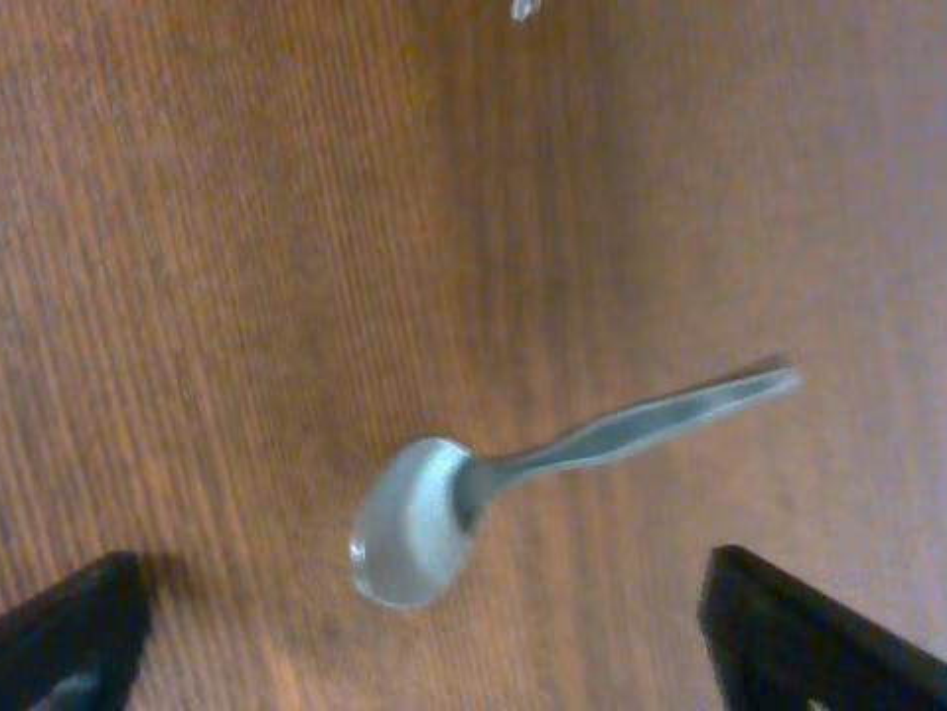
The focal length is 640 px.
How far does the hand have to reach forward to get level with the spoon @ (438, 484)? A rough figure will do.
Approx. 3 centimetres.

